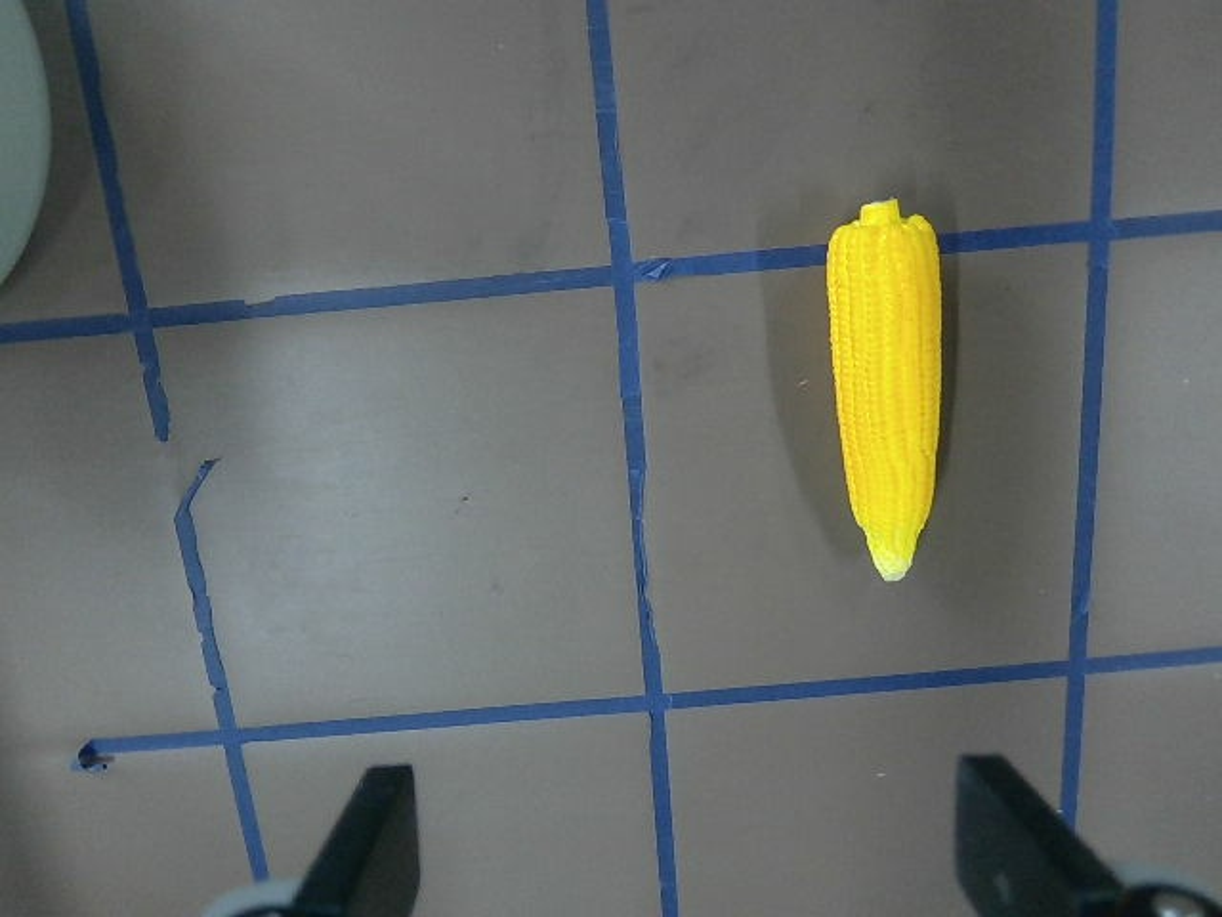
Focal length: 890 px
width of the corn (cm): 5
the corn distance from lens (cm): 40
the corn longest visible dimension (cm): 19
